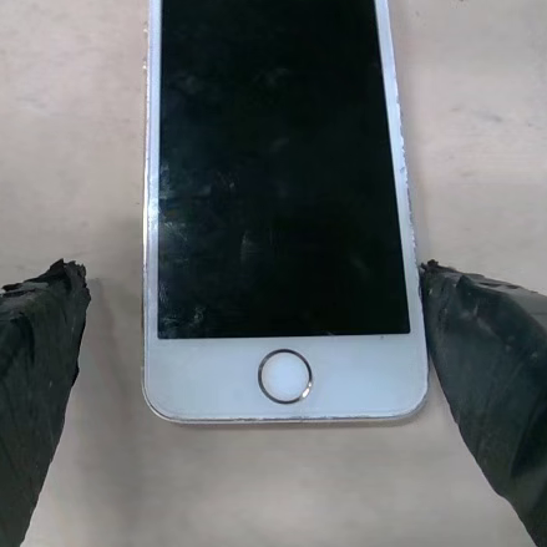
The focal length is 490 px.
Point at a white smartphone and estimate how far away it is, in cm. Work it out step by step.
Location: (282, 309)
Edge pixels: (146, 185), (406, 185)
Size in pixels = 406 - 146 = 260 px
Real size ≈ 5.5 cm
Depth = focal length * real size / size in pixels = 490 * 5.5 / 260 = 10.4 cm
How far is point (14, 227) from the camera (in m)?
0.11
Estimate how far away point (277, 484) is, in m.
0.10
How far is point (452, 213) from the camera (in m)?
0.11
